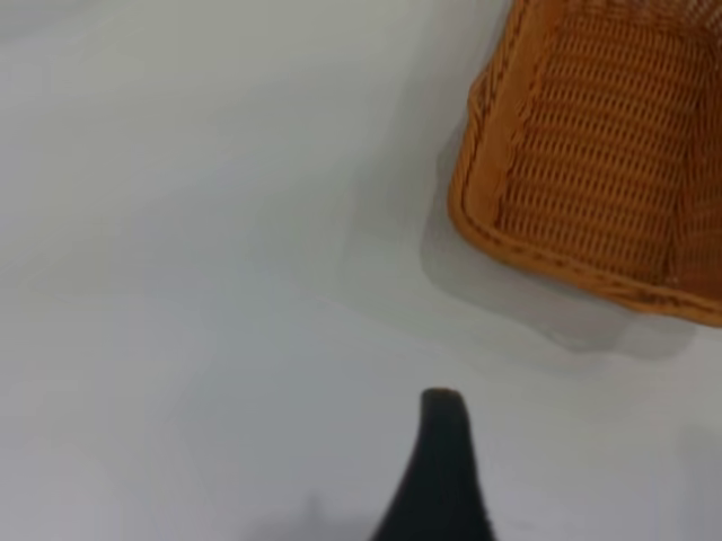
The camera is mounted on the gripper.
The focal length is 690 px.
**Estimate how far from the lens point (x=349, y=230) is.**
51.1 cm

**Tell me how far into the scene point (x=696, y=381) sits, measured from the camera.**
47.7 cm

**Where along the depth axis is point (x=301, y=296), counting from the camera?**
49.3 cm

**Estimate the distance that separates point (x=688, y=210) and point (x=301, y=296).**
28.2 cm

